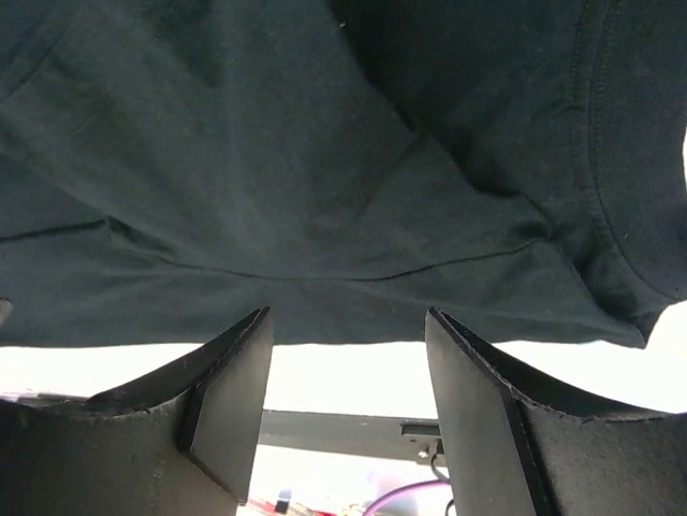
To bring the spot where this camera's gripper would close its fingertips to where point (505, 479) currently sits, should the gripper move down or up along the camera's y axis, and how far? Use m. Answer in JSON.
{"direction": "down", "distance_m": 0.019}

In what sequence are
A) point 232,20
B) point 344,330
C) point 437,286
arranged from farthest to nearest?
1. point 344,330
2. point 437,286
3. point 232,20

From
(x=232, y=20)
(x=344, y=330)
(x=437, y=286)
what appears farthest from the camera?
(x=344, y=330)

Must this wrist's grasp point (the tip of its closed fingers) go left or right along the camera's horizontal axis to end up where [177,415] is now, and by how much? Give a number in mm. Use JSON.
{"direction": "left", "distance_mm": 26}

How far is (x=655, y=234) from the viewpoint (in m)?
0.15

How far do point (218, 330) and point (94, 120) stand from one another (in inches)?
6.38

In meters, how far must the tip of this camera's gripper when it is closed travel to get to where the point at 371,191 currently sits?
0.05

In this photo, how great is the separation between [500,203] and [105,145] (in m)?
0.17

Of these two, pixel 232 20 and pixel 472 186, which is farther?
pixel 472 186

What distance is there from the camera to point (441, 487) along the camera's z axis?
1.575 ft

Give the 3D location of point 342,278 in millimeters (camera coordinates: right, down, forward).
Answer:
(-5, 7, 212)

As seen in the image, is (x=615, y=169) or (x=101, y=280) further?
(x=101, y=280)

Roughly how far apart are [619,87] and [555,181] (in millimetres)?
35

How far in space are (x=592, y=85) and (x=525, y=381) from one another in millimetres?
94

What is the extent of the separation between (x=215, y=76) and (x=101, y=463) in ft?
0.42

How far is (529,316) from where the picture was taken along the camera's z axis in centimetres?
18.9

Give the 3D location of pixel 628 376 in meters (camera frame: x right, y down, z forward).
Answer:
(0.165, 0.067, 0.249)

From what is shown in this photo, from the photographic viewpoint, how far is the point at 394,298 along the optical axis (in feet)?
0.70

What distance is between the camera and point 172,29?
0.13 meters

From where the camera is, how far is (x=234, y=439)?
0.323ft

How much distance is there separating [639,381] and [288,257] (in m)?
0.22

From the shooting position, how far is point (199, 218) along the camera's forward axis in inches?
8.12

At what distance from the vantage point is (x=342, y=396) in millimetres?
365

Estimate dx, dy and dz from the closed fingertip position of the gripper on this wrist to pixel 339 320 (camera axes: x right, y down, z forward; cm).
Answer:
(-0.6, 1.5, 10.1)

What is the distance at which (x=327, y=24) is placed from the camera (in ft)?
0.37

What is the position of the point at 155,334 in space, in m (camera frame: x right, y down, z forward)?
(-0.151, 0.053, 0.321)

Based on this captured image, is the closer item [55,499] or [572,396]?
[55,499]
